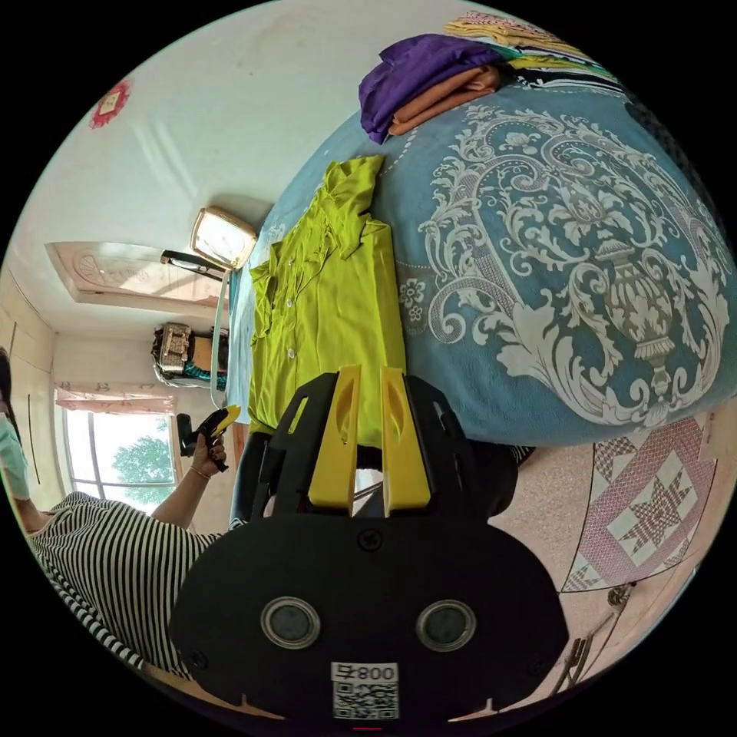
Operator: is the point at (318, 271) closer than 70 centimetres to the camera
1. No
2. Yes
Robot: 2
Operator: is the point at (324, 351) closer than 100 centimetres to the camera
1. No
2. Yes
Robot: 2
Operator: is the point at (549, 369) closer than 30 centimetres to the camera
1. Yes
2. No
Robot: 1
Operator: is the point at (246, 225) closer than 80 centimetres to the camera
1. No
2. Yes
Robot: 1
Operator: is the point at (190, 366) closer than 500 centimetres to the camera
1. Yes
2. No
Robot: 1
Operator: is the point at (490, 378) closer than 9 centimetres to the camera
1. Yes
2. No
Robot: 2
